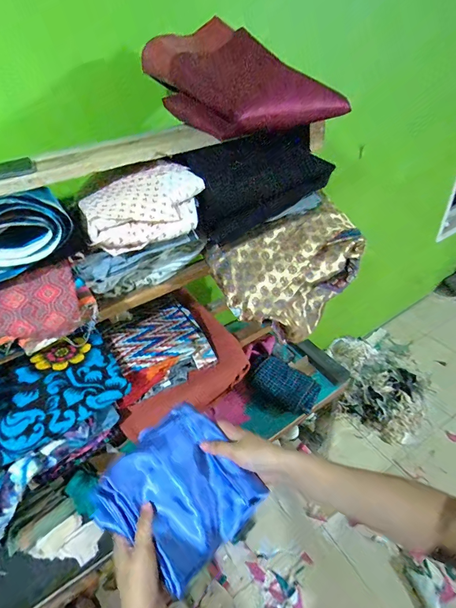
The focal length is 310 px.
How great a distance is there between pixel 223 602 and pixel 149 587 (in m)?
0.947

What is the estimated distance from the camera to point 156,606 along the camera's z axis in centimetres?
33.8

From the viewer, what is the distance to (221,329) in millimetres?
756

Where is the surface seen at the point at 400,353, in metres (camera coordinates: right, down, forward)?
(0.934, 0.267, 1.690)

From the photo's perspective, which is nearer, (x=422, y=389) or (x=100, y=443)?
(x=100, y=443)

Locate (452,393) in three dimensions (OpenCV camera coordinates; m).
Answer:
(1.040, 0.413, 1.443)

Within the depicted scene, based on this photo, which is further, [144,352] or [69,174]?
[144,352]

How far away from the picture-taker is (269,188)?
569mm

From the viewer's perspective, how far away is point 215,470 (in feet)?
1.389

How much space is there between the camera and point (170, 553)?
0.375 meters

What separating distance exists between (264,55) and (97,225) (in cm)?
42.0

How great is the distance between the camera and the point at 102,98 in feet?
2.616

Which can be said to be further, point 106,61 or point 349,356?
point 349,356

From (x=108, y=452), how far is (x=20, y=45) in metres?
0.988

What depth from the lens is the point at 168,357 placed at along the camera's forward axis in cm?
61.0

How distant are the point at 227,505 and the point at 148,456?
0.123 m

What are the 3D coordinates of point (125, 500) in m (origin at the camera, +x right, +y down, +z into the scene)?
(-0.128, 0.245, 0.389)

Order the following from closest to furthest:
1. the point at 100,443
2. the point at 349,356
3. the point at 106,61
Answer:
the point at 100,443 < the point at 106,61 < the point at 349,356

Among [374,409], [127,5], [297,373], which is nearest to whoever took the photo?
[127,5]

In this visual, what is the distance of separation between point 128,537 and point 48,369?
0.294 metres

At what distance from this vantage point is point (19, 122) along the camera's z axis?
2.586 feet

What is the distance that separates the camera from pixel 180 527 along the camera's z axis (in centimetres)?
38.9

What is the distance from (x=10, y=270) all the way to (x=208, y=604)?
1.213 m
